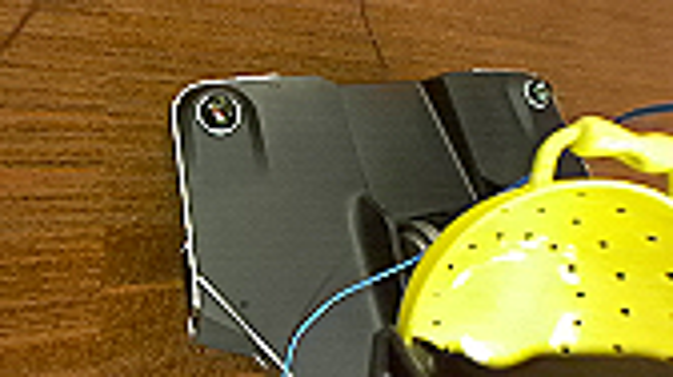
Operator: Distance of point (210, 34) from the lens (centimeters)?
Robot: 72.1 centimeters
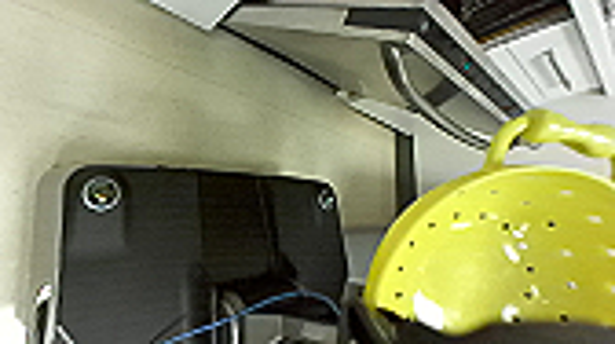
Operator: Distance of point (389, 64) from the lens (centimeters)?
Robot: 52.3 centimeters
